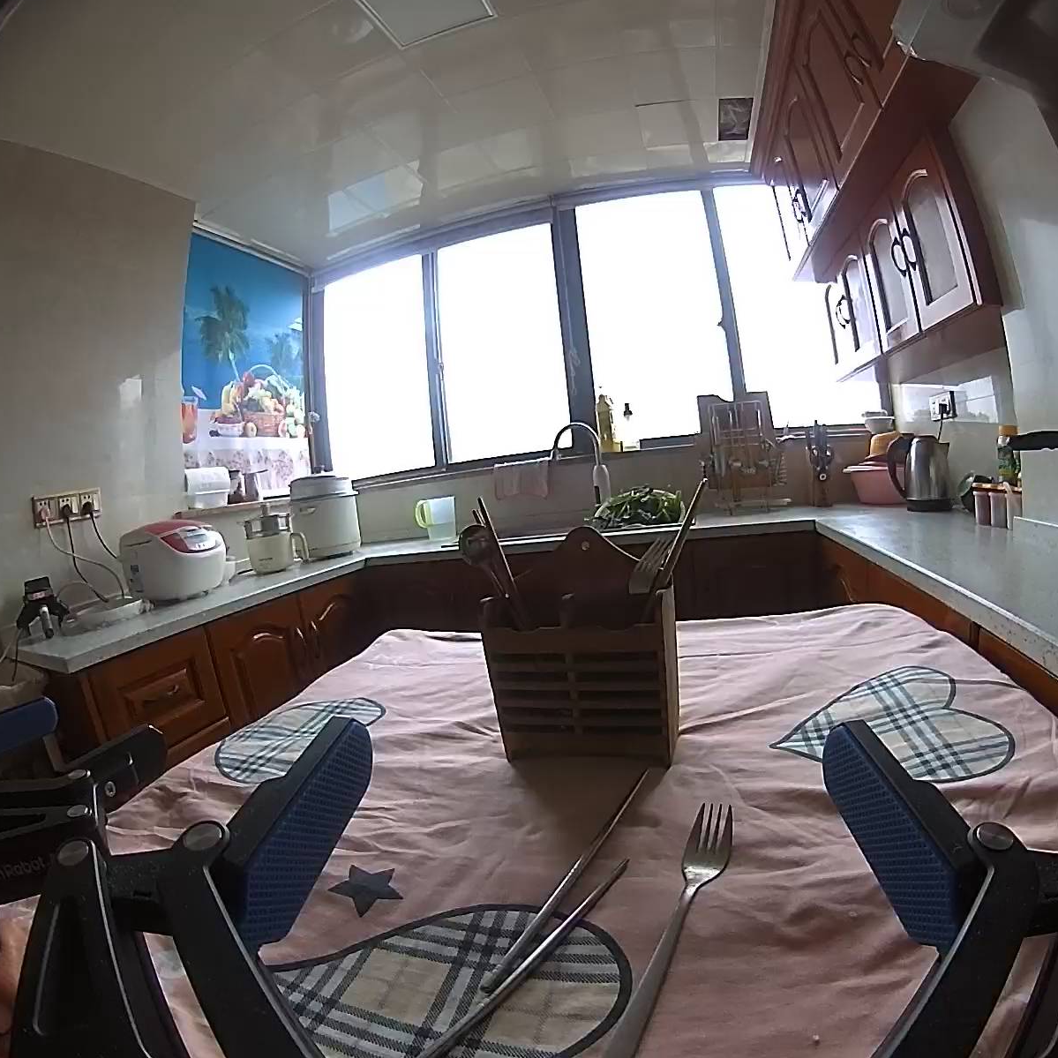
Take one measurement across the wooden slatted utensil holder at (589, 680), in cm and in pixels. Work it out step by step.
Real size ~ 18.7 cm
Opposite edges: (580, 529), (580, 754)
Size in pixels = 754 - 529 = 225 px
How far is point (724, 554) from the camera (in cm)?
148.6
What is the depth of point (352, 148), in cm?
138.0
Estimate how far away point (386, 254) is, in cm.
223.0
